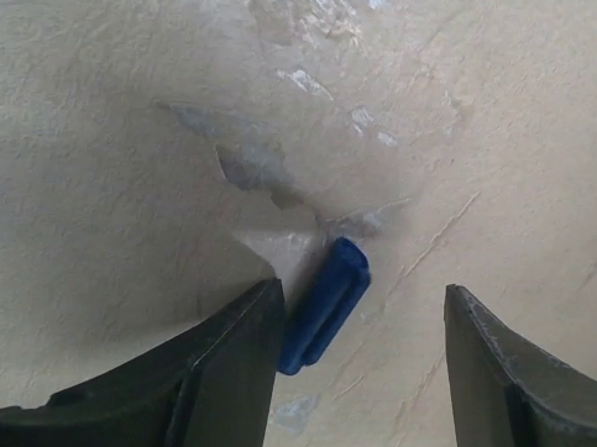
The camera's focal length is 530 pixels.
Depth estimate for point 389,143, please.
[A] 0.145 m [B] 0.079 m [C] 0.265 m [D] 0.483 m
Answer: [A] 0.145 m
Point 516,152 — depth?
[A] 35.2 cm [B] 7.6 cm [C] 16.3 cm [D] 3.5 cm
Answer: [C] 16.3 cm
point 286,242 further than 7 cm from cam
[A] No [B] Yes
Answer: [B] Yes
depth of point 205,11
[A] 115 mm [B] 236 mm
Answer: [A] 115 mm
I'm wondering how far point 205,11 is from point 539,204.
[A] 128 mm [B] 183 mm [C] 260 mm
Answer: [A] 128 mm
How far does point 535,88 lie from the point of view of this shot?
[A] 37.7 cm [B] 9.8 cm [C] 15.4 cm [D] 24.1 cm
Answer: [C] 15.4 cm
